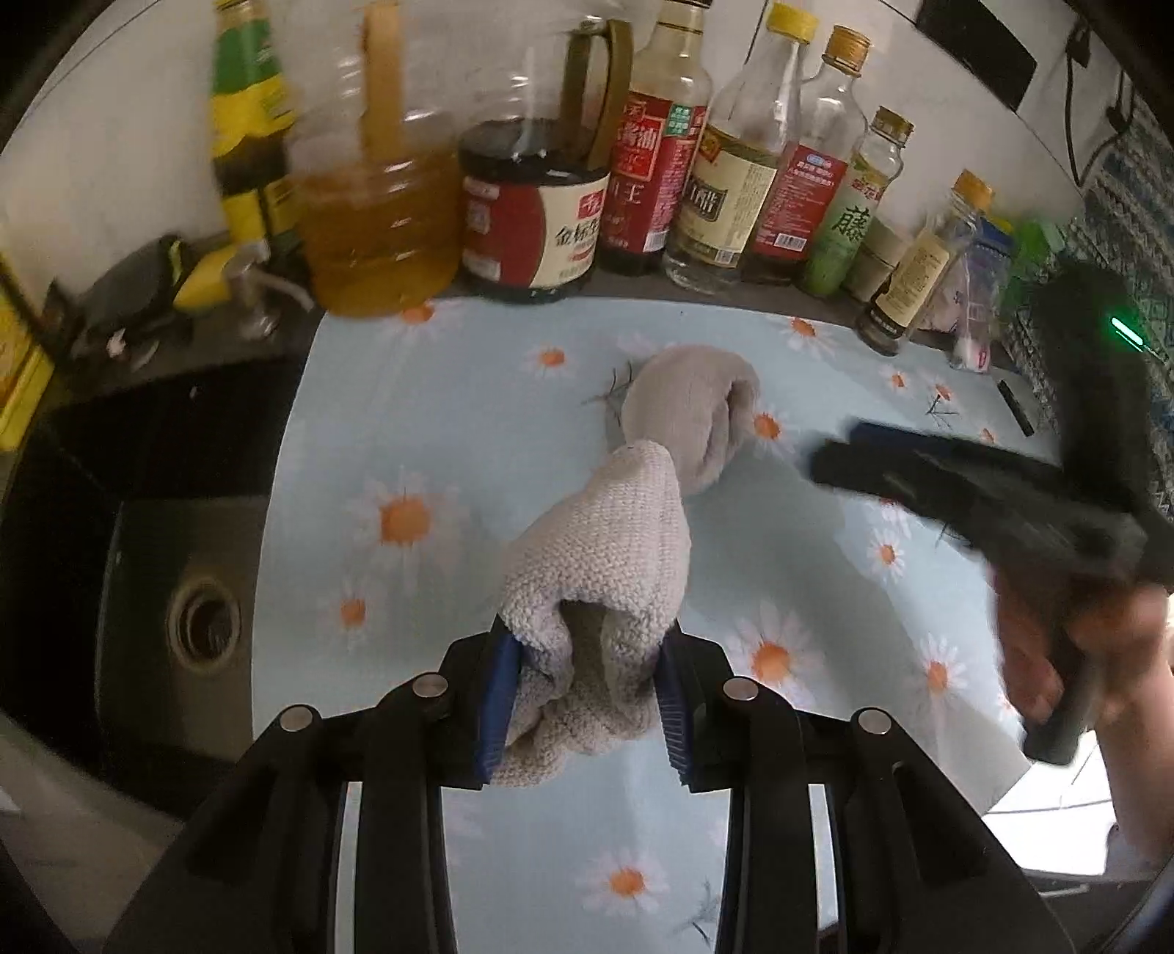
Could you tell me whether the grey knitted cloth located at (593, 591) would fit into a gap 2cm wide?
No
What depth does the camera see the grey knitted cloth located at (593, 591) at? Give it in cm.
9.1
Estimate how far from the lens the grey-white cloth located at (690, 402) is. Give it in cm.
21.2
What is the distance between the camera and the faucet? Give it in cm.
21.8
